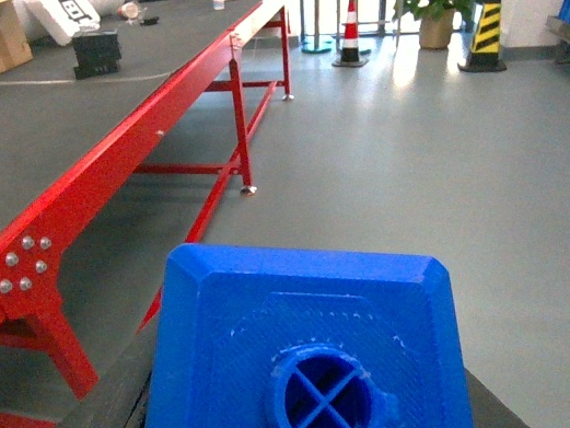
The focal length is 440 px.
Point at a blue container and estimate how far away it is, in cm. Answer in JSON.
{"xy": [299, 356], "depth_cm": 6.2}
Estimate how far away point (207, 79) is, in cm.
155.7
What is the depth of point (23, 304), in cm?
68.4
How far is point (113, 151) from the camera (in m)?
0.943
